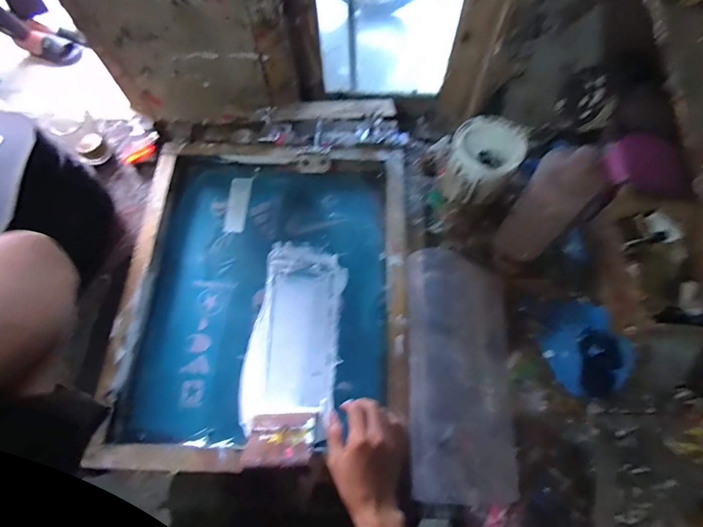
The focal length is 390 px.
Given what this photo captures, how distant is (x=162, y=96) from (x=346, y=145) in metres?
0.442

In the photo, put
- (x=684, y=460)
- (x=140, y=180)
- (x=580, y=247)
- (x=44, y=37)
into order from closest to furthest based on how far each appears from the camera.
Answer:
1. (x=684, y=460)
2. (x=580, y=247)
3. (x=140, y=180)
4. (x=44, y=37)

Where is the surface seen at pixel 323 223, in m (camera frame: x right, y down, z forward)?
(-0.051, -0.074, 0.715)

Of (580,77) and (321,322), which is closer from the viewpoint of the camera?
(321,322)

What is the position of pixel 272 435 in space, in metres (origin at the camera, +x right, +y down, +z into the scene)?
(-0.107, 0.234, 0.529)

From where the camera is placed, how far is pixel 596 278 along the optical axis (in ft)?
2.106

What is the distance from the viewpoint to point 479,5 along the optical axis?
0.735 m

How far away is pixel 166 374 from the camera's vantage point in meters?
0.605

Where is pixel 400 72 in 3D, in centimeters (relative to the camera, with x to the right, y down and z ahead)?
(25.6, -99.0, 201.0)

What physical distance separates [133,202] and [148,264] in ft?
0.580

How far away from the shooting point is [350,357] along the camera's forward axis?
619mm

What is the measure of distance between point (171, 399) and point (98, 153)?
518 mm

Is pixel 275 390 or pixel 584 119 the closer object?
pixel 275 390

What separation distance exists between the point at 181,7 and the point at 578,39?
70.6 cm

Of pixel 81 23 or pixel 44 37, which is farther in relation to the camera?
pixel 44 37

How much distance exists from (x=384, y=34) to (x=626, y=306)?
5.705 feet

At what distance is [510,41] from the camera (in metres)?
0.714

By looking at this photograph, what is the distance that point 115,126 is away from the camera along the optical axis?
813 mm

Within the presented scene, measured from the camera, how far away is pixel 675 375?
59.1cm

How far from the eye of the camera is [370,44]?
1.893 meters

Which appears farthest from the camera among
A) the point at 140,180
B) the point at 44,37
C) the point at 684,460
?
the point at 44,37

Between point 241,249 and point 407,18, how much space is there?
1.622 metres

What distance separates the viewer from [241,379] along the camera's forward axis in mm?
606
